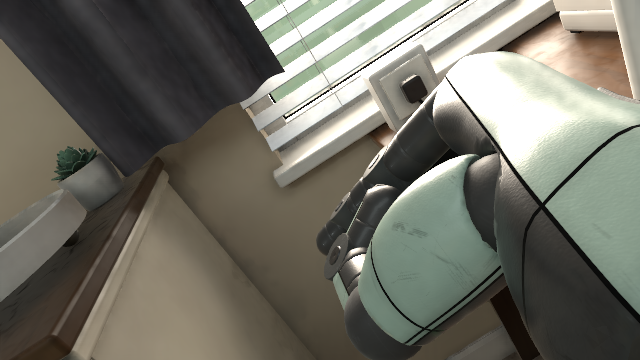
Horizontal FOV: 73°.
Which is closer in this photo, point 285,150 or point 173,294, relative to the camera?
point 173,294

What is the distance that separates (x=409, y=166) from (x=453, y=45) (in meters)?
0.87

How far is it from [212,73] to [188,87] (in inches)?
1.92

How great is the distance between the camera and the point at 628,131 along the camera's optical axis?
6.4 centimetres

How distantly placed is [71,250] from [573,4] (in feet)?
2.73

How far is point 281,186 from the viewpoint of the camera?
870mm

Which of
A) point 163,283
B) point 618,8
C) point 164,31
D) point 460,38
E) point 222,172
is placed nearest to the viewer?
point 618,8

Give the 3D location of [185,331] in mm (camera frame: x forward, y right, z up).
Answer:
(579, -181, -203)

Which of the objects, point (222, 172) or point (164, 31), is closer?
point (164, 31)

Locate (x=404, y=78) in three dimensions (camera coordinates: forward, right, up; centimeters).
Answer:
(74.2, 14.5, 17.4)

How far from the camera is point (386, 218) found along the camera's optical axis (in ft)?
0.33

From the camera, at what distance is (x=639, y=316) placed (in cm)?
5.1

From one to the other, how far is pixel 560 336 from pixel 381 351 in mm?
52

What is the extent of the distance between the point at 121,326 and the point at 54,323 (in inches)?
4.27

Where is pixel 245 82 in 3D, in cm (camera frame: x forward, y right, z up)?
(68.3, -11.8, 15.4)

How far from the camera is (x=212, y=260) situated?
0.82m

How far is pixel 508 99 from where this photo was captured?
93 mm

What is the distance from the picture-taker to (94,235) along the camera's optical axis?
1.811 ft

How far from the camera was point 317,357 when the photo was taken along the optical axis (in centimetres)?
108.4

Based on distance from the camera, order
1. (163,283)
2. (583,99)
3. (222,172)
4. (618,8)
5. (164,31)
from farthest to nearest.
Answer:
(222,172), (164,31), (163,283), (618,8), (583,99)

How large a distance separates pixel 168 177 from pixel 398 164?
2.454 ft

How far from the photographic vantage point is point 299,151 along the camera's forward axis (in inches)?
35.82
